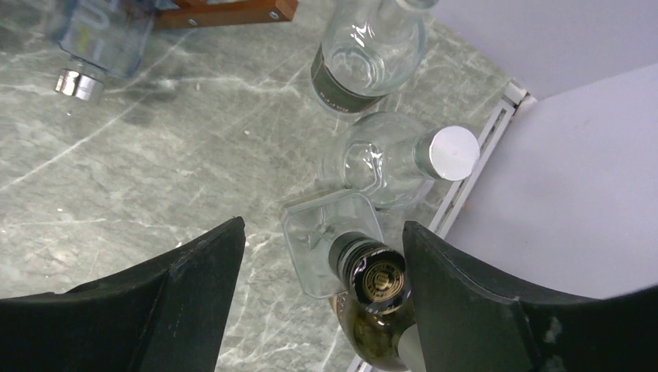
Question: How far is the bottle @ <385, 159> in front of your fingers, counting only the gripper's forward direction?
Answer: The bottle @ <385, 159> is 4.4 in ahead.

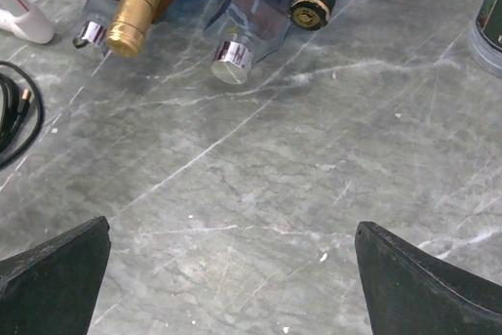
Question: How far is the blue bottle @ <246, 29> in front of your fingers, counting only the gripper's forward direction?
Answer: The blue bottle @ <246, 29> is 9.8 in ahead.

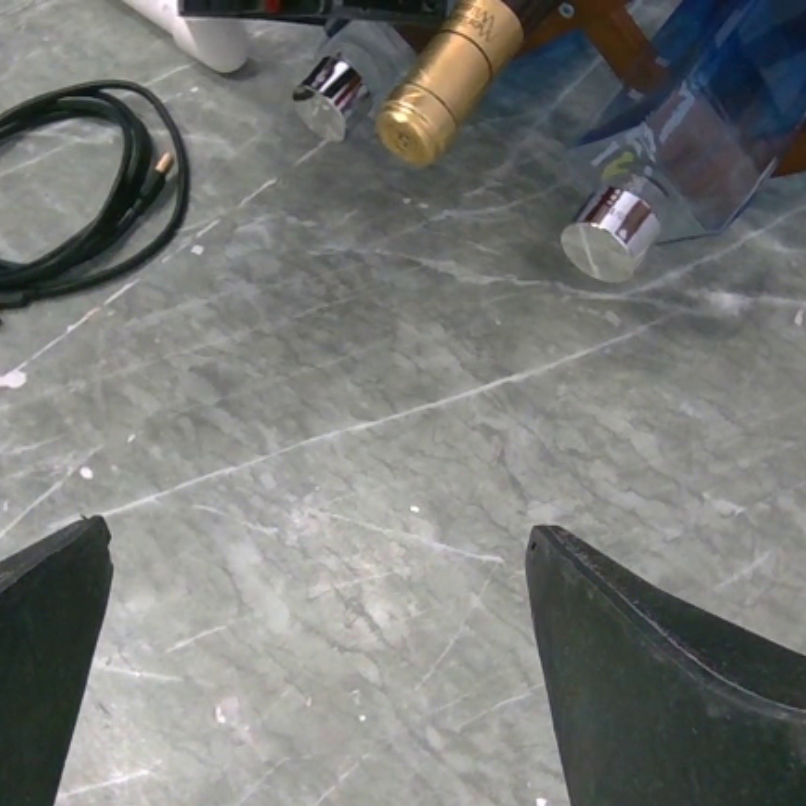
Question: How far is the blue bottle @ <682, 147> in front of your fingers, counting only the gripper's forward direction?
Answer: The blue bottle @ <682, 147> is 8.3 in ahead.

